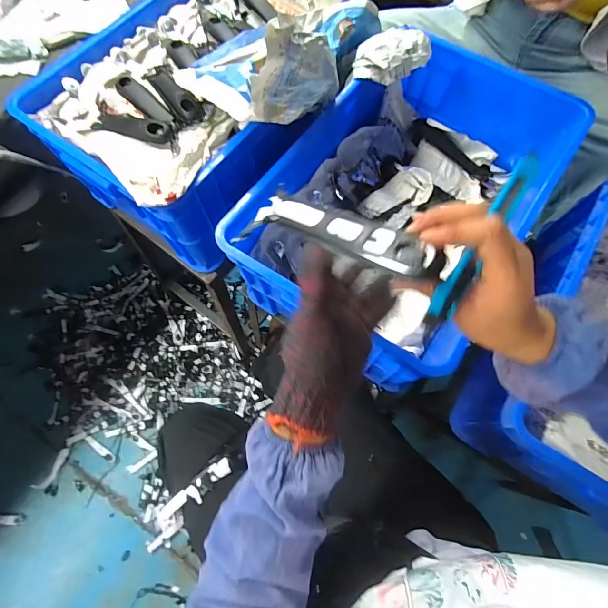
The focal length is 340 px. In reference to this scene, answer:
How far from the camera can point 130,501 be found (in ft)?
3.284

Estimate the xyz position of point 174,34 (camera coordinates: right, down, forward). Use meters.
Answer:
(-0.232, -0.484, 0.614)

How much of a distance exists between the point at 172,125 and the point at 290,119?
0.198 metres

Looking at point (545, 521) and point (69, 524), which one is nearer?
point (545, 521)

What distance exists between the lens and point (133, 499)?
1.002 m

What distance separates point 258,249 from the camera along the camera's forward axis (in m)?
0.559

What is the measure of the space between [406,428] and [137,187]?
970mm

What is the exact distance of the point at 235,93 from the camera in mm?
443

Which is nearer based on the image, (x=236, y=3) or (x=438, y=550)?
(x=438, y=550)

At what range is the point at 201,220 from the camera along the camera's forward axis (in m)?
0.522

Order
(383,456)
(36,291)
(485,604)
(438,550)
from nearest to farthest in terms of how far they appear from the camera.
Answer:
(485,604) < (438,550) < (383,456) < (36,291)

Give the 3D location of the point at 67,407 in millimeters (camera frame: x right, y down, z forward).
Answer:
(-752, 330, 1086)

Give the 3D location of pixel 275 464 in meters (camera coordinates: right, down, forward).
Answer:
(-0.023, 0.128, 0.272)

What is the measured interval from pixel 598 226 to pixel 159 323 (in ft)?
3.675

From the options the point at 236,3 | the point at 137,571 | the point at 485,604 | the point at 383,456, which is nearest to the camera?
the point at 485,604

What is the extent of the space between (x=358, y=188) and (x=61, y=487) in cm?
116.8

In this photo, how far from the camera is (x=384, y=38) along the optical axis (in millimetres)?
529

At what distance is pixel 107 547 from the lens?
3.205ft

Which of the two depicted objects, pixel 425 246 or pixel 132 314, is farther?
pixel 132 314

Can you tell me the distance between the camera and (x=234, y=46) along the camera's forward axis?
21.61 inches

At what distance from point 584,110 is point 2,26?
0.983 meters

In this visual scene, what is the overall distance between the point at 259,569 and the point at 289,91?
1.651 feet

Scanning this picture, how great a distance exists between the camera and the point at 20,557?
97.8cm
